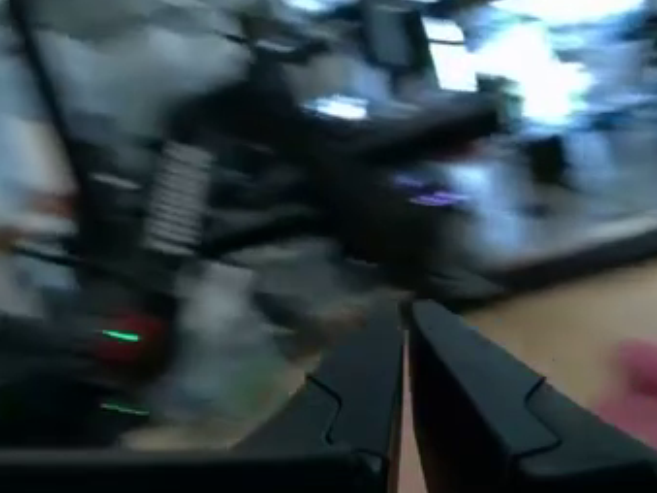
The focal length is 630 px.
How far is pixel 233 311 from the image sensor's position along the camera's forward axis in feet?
2.116

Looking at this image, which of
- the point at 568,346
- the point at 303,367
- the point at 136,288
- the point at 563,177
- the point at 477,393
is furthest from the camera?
the point at 563,177

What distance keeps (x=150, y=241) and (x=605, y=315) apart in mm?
443

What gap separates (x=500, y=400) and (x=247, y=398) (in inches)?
23.44

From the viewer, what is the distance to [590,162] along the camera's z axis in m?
4.377

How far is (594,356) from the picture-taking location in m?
0.552

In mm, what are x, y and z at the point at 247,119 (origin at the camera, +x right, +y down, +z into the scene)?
(-72, -112, 552)

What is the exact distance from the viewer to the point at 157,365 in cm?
45.7

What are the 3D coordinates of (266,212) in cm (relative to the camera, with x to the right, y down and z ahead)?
(-12.1, -6.7, 123.1)

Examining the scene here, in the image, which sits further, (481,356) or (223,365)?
(223,365)

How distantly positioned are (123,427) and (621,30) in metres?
4.974

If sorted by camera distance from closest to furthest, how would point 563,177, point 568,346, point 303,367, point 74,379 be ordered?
point 74,379
point 568,346
point 303,367
point 563,177

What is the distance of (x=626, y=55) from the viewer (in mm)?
4488

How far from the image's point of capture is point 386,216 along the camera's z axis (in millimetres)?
721

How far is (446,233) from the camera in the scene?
75.2 cm

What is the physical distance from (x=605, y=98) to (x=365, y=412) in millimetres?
5046

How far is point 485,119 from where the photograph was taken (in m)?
1.113

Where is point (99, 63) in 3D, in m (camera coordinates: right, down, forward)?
(-1.734, -1.390, 4.718)

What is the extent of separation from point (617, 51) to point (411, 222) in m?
4.514

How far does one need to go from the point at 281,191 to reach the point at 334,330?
0.591 m

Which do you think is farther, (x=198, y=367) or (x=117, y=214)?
(x=117, y=214)

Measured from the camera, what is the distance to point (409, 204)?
722 mm

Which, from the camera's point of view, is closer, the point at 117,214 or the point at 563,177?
the point at 117,214
